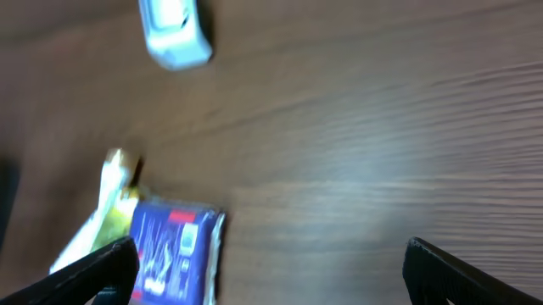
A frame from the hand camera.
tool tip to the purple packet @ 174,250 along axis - 18.8 cm
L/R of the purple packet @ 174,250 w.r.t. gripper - left
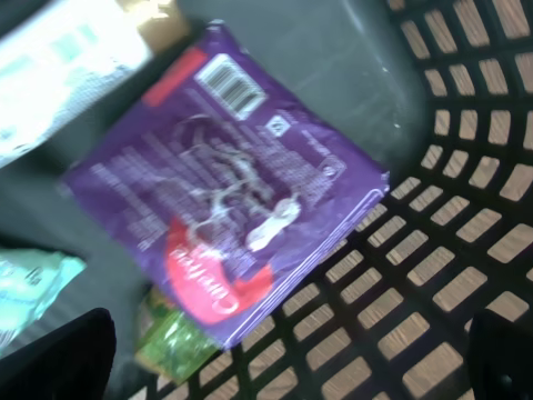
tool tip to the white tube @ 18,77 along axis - 10.8 cm
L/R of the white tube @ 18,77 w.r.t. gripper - left
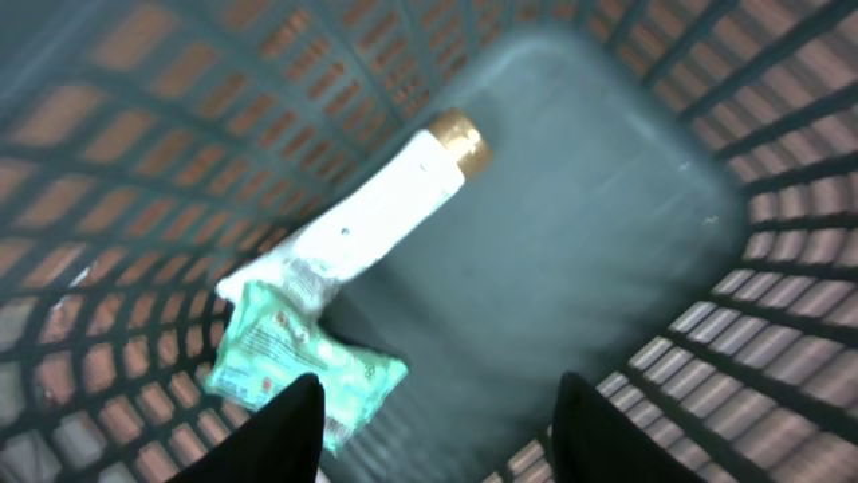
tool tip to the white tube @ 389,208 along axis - 19.9 cm
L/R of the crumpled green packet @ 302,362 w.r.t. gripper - left
